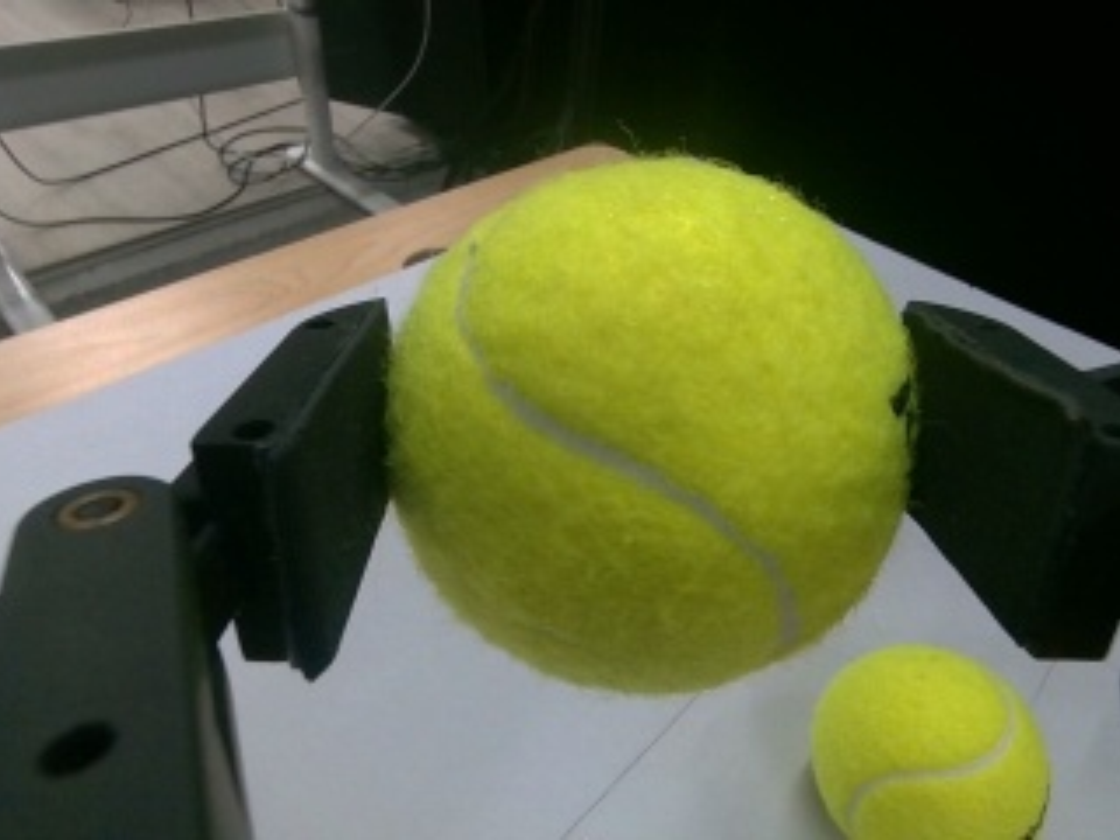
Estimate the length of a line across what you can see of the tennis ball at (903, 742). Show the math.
Real span: about 6.2 cm
Opposite edges: (813, 742), (1041, 742)
Span in the image = 1041 - 813 = 228 px
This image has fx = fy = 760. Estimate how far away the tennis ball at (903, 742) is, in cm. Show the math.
Depth = focal length * real span / span in the image = 760 * 6.2 / 228 = 20.7 cm
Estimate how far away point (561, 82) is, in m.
1.588
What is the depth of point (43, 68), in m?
1.403
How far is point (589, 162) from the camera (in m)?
0.650
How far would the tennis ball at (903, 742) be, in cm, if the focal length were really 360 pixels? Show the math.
Depth = focal length * real span / span in the image = 360 * 6.2 / 228 = 9.8 cm
